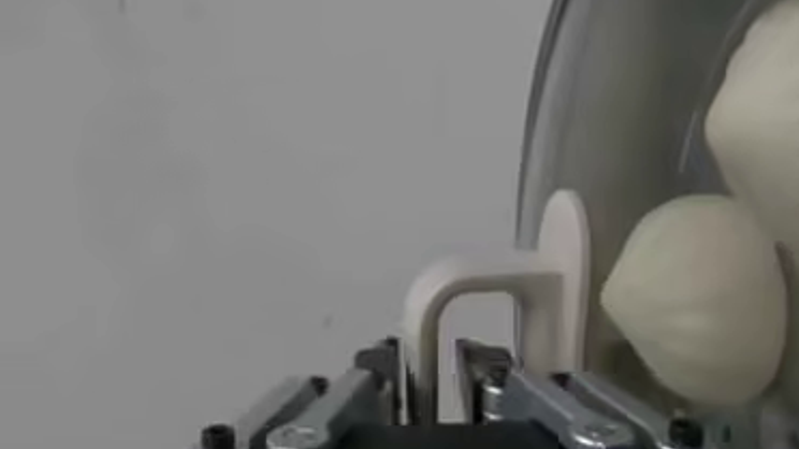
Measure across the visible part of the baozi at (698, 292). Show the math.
Actual span ≈ 6.7 cm
Opposite edges: (638, 225), (774, 376)
Span in pixels = sqrt((774 - 638)^2 + (376 - 225)^2) = 203 px
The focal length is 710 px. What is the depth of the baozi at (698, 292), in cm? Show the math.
Distance from the camera = focal length * actual span / span in pixels = 710 * 6.7 / 203 = 23.4 cm
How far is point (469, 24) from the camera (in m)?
0.483
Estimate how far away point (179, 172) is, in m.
0.491
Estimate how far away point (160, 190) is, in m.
0.492
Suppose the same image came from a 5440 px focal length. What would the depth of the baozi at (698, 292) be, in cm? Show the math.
Distance from the camera = focal length * actual span / span in pixels = 5440 * 6.7 / 203 = 179.5 cm
